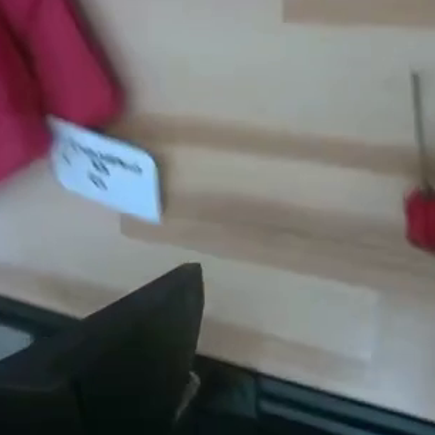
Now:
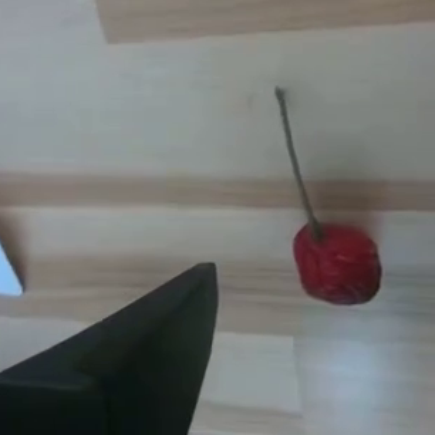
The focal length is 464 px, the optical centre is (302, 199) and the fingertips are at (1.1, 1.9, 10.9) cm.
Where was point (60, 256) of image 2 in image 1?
[201, 192]
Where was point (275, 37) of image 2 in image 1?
[421, 32]
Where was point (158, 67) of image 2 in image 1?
[319, 45]
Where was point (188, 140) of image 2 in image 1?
[331, 107]
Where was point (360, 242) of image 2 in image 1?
out of view
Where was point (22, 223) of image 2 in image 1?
[178, 159]
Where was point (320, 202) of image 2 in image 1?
[432, 171]
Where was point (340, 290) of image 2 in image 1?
out of view
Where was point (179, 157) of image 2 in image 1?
[321, 120]
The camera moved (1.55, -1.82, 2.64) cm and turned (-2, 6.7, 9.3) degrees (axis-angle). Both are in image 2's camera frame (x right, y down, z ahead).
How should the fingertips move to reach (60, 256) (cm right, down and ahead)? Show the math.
Same point in image 1: (201, 192)
Lens distortion: small
Corrected for the turn = (201, 192) rotated by (2, -6.7, -9.3) degrees = (141, 197)
Disparity in x = 141 - 60 = 81 px
Pixels from centre = 141 - 302 = -161 px
Depth = (focal length * move right - pixels from centre * move ahead) / disparity = (464 * 1.55 - (-161) * 2.64) / 81 = (719.2 - (-425.04)) / 81 = 1144.24 / 81 = 14.1 cm
Right of the camera = (x - centre x) * depth / focal length = (60 - 302) * 14.1 / 464 = -7.4 cm
Down from the camera = (y - centre y) * depth / focal length = (256 - 199) * 14.1 / 464 = 1.7 cm
From the fingertips = (right, down, depth) - fingertips = (-7.4, 1.7, 14.1) - (1.1, 1.9, 10.9) = (-8.5, -0.2, 3.2) cm
If I closed now, would that point be between the fingertips? no
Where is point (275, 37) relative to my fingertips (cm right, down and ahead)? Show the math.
Same point in image 1: (421, 32)
Lens distortion: small
Corrected for the turn = (421, 32) rotated by (2, -6.7, -9.3) degrees = (337, 4)
Disparity in x = 337 - 275 = 62 px
Pixels from centre = 337 - 302 = 35 px
Depth = (focal length * move right - pixels from centre * move ahead) / disparity = (464 * 1.55 - 35 * 2.64) / 62 = (719.2 - 92.4) / 62 = 626.8 / 62 = 10.1 cm
Right of the camera = (x - centre x) * depth / focal length = (275 - 302) * 10.1 / 464 = -0.6 cm
Down from the camera = (y - centre y) * depth / focal length = (37 - 199) * 10.1 / 464 = -3.5 cm
From the fingertips = (right, down, depth) - fingertips = (-0.6, -3.5, 10.1) - (1.1, 1.9, 10.9) = (-1.7, -5.4, -0.8) cm
If I closed now, would that point be between the fingertips? no
